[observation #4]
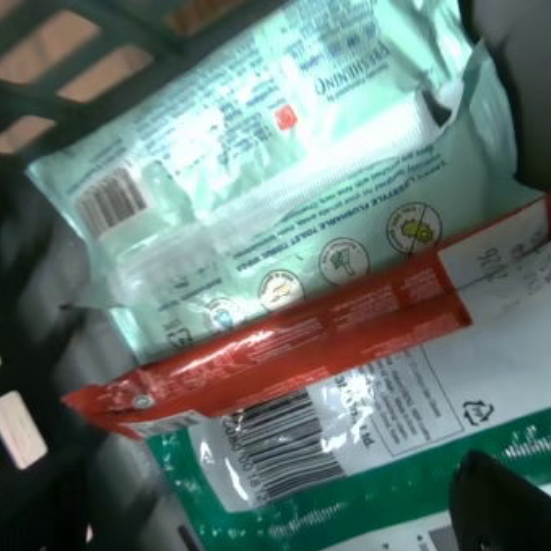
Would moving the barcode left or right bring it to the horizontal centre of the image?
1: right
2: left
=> 1
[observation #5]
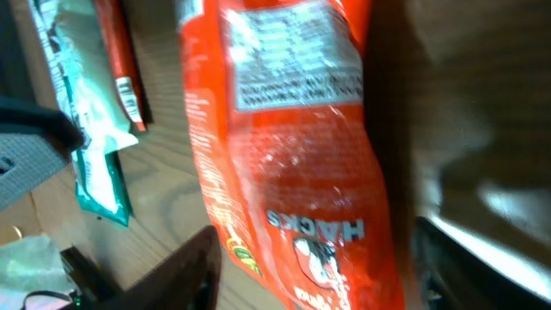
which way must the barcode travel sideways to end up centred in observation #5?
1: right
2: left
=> 1
